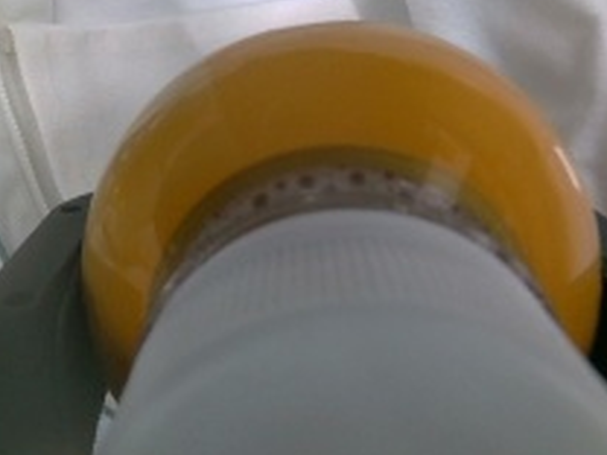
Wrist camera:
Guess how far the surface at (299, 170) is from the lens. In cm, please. 8 cm
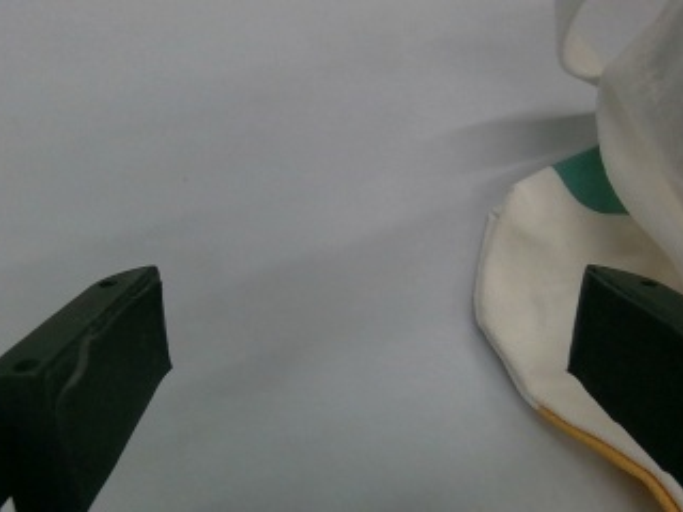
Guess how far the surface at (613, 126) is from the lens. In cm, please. 15 cm
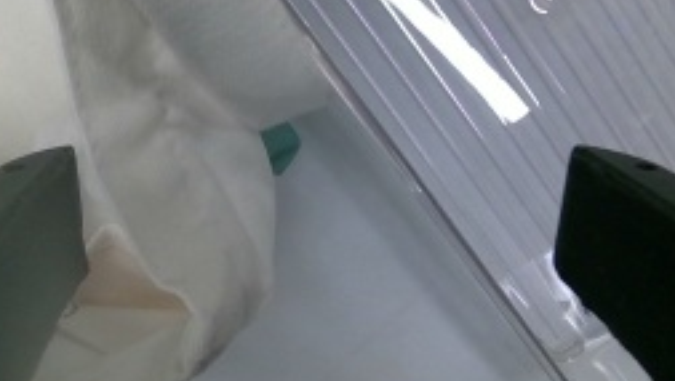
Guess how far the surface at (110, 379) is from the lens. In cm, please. 13 cm
